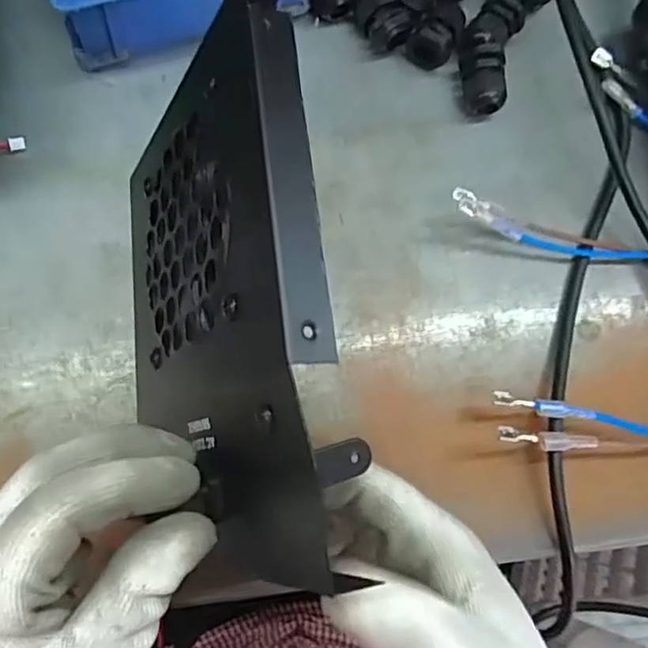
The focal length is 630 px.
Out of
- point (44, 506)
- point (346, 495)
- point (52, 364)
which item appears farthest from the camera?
point (52, 364)

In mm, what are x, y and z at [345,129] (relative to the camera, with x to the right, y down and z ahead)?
(10, -110, 359)

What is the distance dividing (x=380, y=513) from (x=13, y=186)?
0.255m

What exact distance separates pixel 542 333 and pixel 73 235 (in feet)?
0.822

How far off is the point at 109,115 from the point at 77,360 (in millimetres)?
141

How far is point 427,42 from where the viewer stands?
35.5 cm

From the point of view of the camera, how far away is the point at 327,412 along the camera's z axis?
31.5cm

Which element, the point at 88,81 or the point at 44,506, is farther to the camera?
the point at 88,81

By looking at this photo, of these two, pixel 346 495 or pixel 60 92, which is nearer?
pixel 346 495

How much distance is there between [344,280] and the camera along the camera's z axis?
0.335 meters

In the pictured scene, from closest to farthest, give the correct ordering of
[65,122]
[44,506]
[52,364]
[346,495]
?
[44,506]
[346,495]
[52,364]
[65,122]

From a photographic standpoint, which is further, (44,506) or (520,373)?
(520,373)

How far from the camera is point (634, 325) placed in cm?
35.0

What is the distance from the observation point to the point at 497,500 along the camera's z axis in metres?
0.327

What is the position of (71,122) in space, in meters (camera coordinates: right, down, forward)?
(-0.143, -0.114, 0.334)

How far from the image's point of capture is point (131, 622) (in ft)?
0.623

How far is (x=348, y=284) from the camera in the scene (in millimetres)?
335

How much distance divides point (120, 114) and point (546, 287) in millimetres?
250

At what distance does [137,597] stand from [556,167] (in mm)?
315

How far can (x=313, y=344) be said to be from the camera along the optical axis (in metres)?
0.172

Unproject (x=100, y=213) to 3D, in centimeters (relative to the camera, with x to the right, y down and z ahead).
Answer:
(-12.0, -5.9, 32.2)

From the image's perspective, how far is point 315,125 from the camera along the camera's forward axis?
14.01 inches

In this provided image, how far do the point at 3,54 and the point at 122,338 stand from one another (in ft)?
0.613
